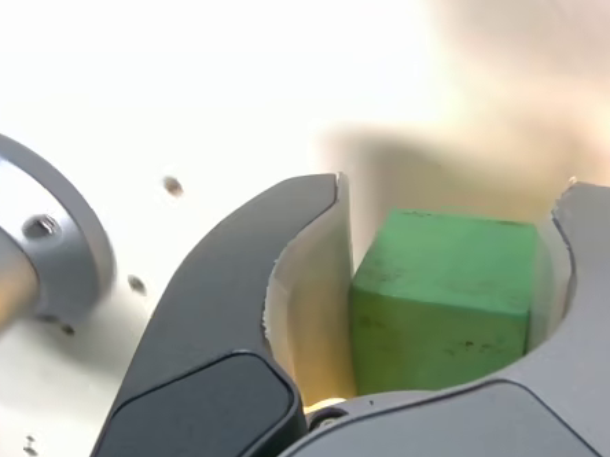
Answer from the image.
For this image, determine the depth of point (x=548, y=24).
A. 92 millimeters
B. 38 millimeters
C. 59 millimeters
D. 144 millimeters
D. 144 millimeters
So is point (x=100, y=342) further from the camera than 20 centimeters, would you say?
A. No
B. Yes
B. Yes
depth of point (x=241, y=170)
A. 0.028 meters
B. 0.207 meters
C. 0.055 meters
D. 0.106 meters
B. 0.207 meters
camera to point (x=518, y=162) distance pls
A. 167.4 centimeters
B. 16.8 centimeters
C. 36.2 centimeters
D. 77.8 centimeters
B. 16.8 centimeters
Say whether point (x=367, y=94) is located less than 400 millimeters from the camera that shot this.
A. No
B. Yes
B. Yes
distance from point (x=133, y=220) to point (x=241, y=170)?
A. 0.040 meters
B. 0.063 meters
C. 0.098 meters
B. 0.063 meters
